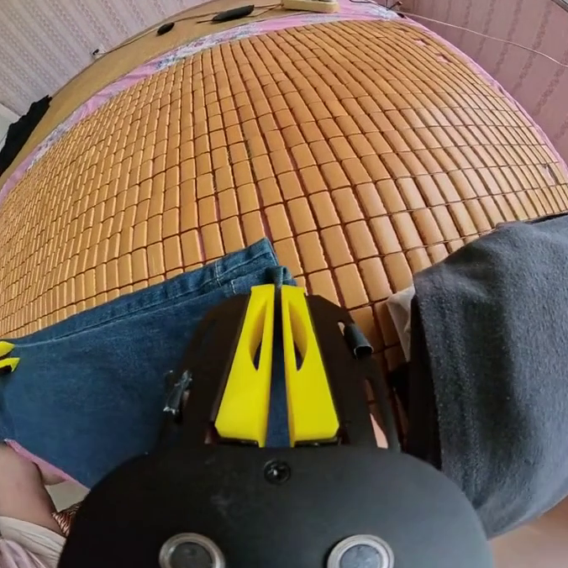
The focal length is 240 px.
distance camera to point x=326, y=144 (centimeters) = 25.2
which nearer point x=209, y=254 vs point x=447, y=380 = point x=447, y=380
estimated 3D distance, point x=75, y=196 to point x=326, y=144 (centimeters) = 45.6
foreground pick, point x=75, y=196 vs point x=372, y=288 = point x=372, y=288
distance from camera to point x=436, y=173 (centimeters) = 22.2
